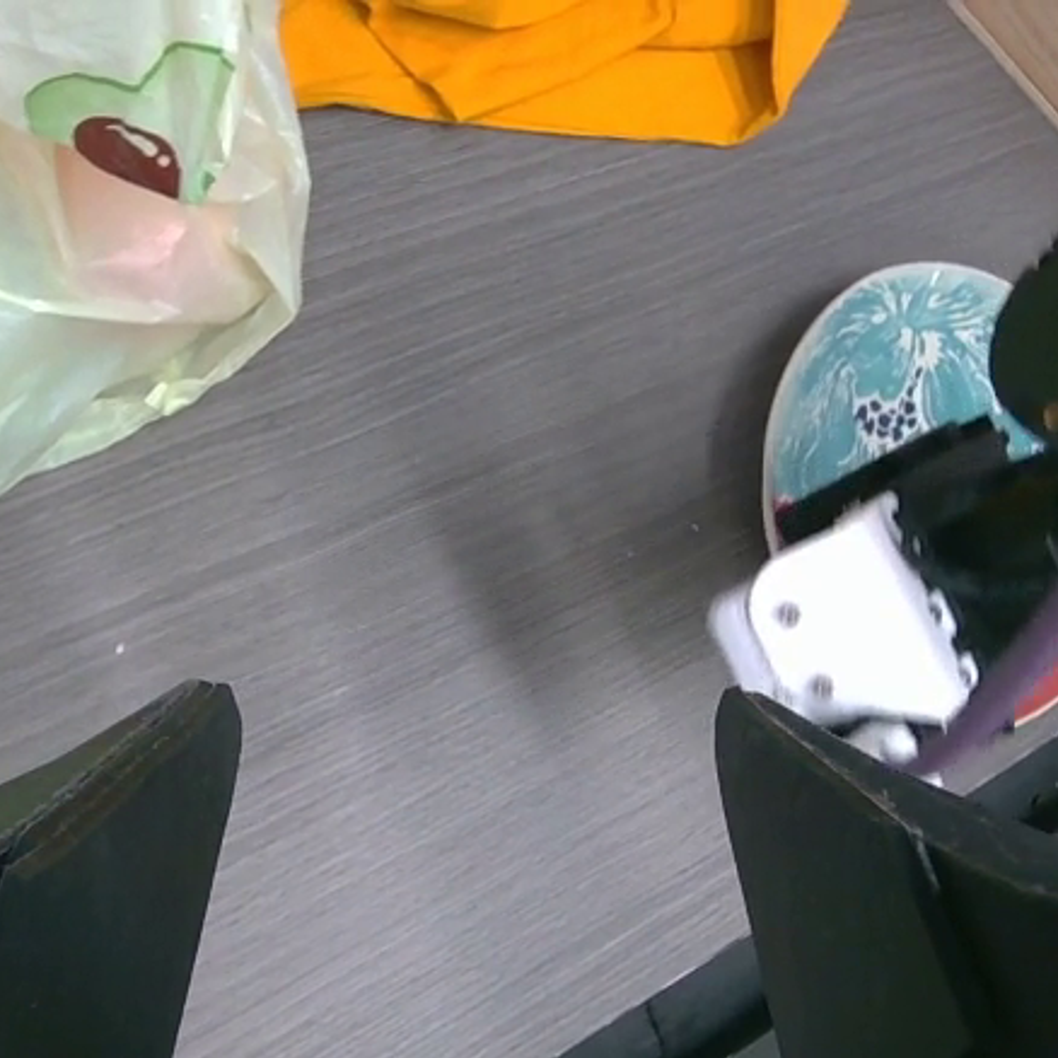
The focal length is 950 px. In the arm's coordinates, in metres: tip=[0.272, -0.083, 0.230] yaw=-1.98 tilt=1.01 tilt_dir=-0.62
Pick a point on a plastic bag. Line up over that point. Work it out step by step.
Plastic bag: pixel (13, 218)
Going straight down, the gripper lands at: (298, 689)
Error right in the image ≈ -0.087 m
Error up in the image ≈ 0.121 m
Image right, in the arm's axes = (cos(yaw), sin(yaw)) = (cos(-1.98), sin(-1.98)) = (-0.398, -0.917)
Image up, in the arm's axes = (-sin(yaw), cos(yaw)) = (0.917, -0.398)
Move = error right * image right + error up * image up = -0.087 * (-0.398, -0.917) + 0.121 * (0.917, -0.398) = (0.146, 0.032) m
Goal = tip + move = (0.272, -0.083) + (0.146, 0.032) = (0.418, -0.051) m
Distance to move = sqrt(0.146^2 + 0.032^2) = 0.149 m
Lined up already (within 0.02 m)? 0.149 >= 0.02, so no
